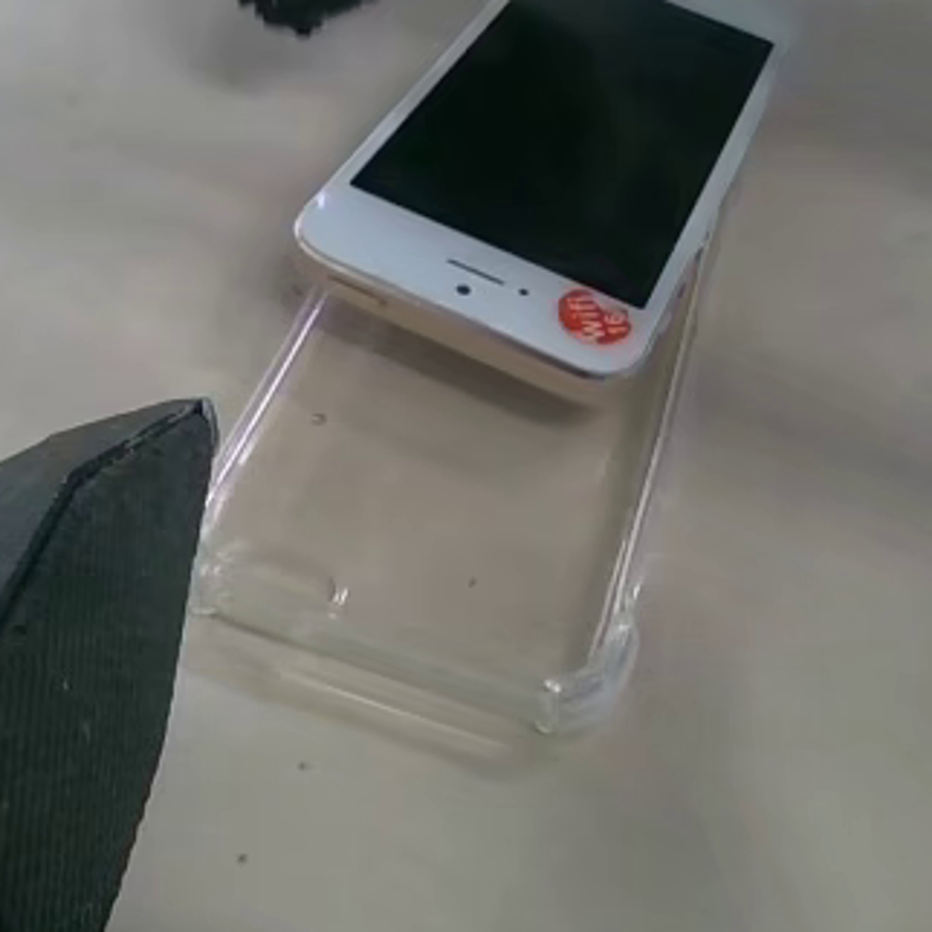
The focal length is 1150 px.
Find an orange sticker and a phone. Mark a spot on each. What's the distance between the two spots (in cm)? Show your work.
Orange sticker: pixel (591, 319), depth: about 16.7 cm
Phone: pixel (522, 215), depth: about 18.0 cm
Gap across the image: about 2.0 cm
Depth gap = 18.0 - 16.7 = 1.3 cm
Straight-line distance = sqrt(gap across the image^2 + depth gap^2) = sqrt(2.0^2 + 1.3^2) = 2.4 cm
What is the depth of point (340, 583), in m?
0.143
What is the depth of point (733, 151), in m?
0.203
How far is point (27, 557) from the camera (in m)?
0.067
